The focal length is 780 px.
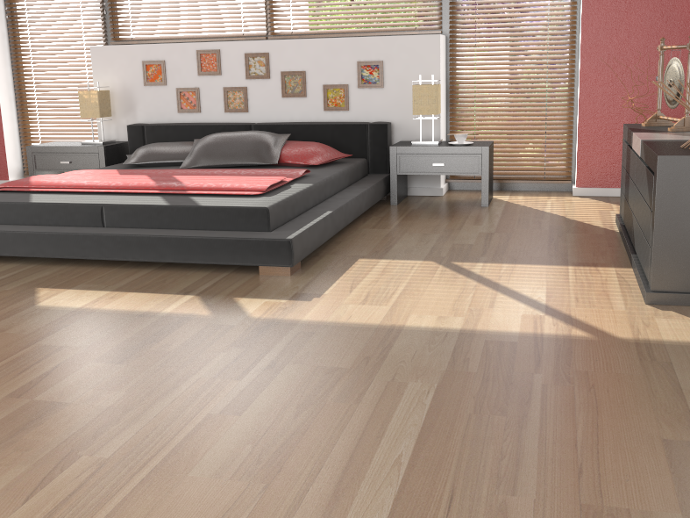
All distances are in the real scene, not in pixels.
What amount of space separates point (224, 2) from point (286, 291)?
3.71 meters

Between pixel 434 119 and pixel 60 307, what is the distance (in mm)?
3329

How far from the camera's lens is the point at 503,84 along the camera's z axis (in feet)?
19.5

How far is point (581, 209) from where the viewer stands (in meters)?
5.22

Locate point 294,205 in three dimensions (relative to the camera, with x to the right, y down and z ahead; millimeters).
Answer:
(-274, -292, 4204)

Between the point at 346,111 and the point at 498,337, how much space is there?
11.4ft

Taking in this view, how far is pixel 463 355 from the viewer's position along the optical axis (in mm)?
2672

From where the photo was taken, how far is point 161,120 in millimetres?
6384

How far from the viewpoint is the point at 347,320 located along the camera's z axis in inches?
121

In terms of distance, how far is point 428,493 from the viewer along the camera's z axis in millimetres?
1825

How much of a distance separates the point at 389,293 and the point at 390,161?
7.43 feet

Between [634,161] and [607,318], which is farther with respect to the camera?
[634,161]

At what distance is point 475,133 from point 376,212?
1.23m

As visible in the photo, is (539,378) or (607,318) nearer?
(539,378)

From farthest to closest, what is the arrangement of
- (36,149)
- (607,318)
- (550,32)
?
(36,149) → (550,32) → (607,318)

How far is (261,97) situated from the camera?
20.1 feet

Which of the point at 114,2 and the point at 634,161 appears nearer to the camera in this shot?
the point at 634,161

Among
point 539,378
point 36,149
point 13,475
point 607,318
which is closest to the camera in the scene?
point 13,475

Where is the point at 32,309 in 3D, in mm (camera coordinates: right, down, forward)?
(-1326, 213, 3352)

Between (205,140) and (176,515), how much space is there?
4086 millimetres

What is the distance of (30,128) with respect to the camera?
711 cm

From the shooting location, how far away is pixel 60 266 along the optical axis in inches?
161

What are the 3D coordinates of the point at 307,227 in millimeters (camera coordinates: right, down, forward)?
(-190, -158, 3933)
